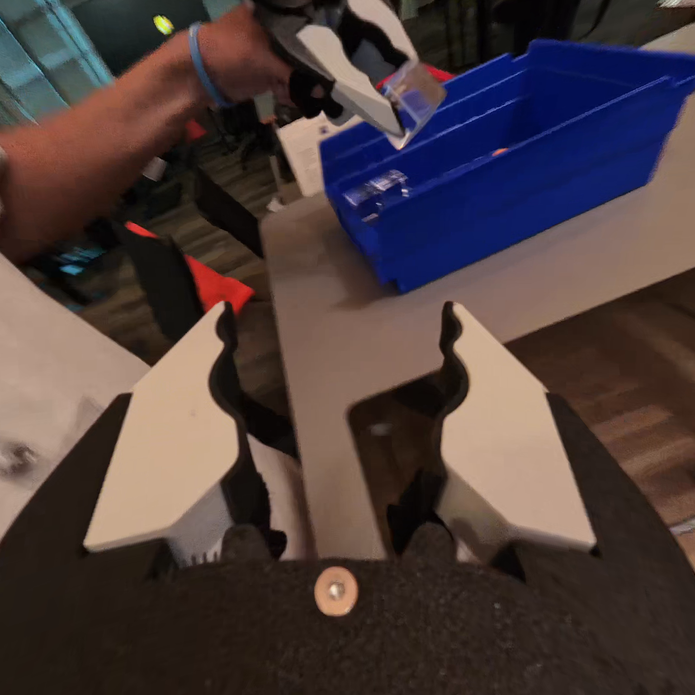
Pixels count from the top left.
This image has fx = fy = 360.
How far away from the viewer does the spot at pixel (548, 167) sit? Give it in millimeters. Roughly 302 mm from the viewpoint.
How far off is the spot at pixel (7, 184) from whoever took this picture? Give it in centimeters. 31.1 cm from the camera.
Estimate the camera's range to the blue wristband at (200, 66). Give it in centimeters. Depth: 30.0 cm.
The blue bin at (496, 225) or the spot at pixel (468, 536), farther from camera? Probably the blue bin at (496, 225).
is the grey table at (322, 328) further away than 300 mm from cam Yes.
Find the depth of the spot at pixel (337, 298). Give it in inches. The spot at pixel (337, 298) sits about 15.6 in away.
